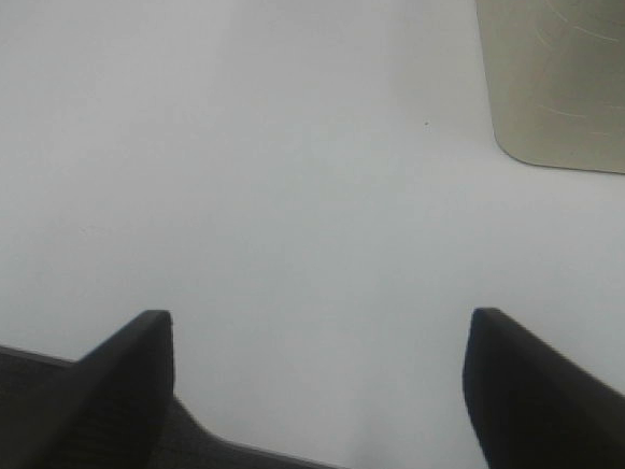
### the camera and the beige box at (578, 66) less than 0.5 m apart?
yes

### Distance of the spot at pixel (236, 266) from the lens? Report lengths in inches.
14.4

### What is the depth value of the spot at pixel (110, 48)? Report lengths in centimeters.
47.2

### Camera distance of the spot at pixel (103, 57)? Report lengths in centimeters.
46.6

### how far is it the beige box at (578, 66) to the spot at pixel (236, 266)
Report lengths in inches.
9.6

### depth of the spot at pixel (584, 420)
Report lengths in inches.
3.0

